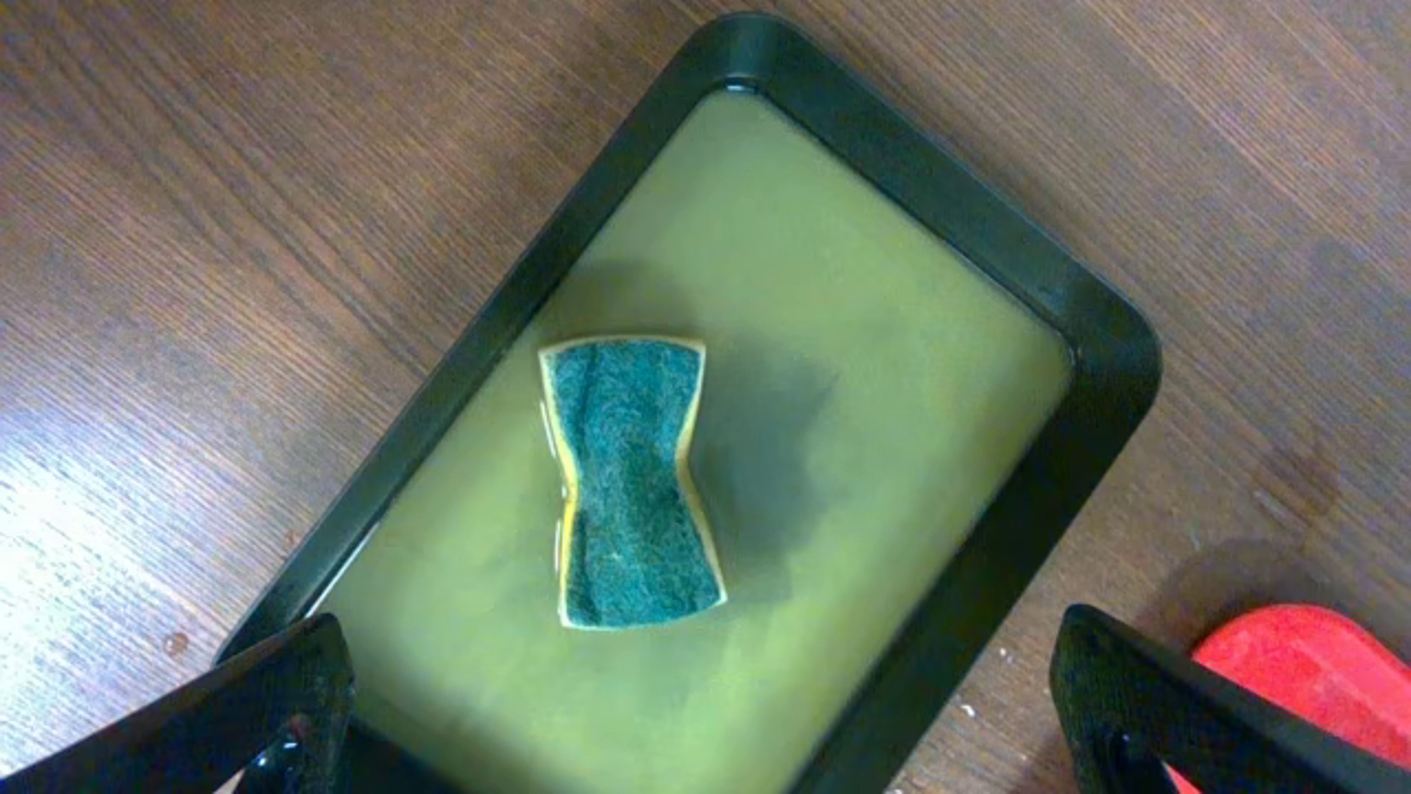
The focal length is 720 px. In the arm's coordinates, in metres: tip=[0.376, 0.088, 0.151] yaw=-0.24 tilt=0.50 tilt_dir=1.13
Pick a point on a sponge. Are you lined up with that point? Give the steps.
Sponge: pixel (640, 565)
Where the gripper would land: (659, 517)
Error right in the image ~ -0.006 m
Error up in the image ~ -0.014 m
Image right, in the arm's axes = (cos(yaw), sin(yaw)) = (cos(-0.24), sin(-0.24)) = (0.971, -0.238)
Image up, in the arm's axes = (-sin(yaw), cos(yaw)) = (0.238, 0.971)
Move = error right * image right + error up * image up = -0.006 * (0.971, -0.238) + (-0.014) * (0.238, 0.971) = (-0.009, -0.012) m
New position = tip + move = (0.376, 0.088) + (-0.009, -0.012) = (0.367, 0.076) m
Length of the move = sqrt((-0.009)**2 + (-0.012)**2) = 0.015 m
Lined up (within 0.02 m)? 0.015 < 0.02, so yes
